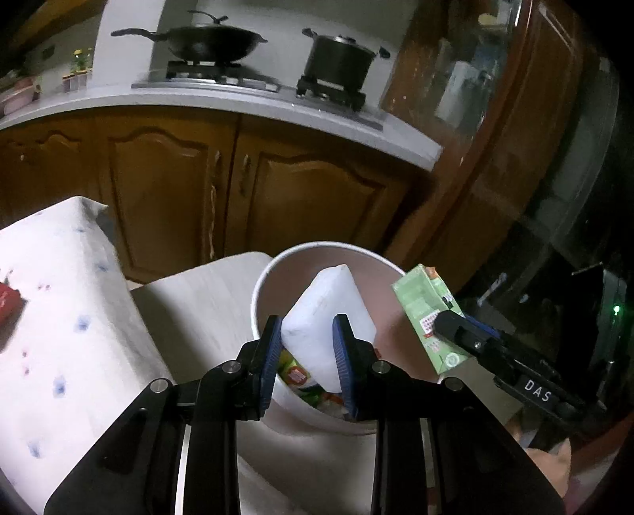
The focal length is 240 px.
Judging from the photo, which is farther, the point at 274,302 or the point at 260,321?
the point at 274,302

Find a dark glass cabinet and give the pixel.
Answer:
[535,159]

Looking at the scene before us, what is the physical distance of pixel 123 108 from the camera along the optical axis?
402 mm

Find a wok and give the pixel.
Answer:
[214, 40]

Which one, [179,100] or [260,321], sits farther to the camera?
[179,100]

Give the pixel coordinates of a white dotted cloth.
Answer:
(52, 317)

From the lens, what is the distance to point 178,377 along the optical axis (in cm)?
32.6

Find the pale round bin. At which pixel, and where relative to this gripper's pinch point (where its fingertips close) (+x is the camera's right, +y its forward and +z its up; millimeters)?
(270, 285), offset (-34, 103, 11)

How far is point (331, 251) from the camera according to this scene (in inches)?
11.12

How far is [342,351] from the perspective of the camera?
9.1cm

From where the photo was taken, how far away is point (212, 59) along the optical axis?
537 millimetres

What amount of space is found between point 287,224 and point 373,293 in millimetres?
414

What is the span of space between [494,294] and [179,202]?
1.251m

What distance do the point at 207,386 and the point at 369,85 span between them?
3.781 ft

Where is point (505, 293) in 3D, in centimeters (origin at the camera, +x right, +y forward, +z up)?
(86.6, 79.5, -14.3)

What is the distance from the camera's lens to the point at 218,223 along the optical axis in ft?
2.163

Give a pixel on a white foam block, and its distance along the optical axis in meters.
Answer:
[327,313], 0.126 meters

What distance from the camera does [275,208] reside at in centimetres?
63.7

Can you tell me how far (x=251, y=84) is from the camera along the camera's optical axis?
53.7cm

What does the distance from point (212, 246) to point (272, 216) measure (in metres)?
0.216

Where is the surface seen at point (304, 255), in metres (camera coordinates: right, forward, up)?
(-0.002, 0.266, 0.006)

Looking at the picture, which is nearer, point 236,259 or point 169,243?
point 236,259

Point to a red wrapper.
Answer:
(8, 301)
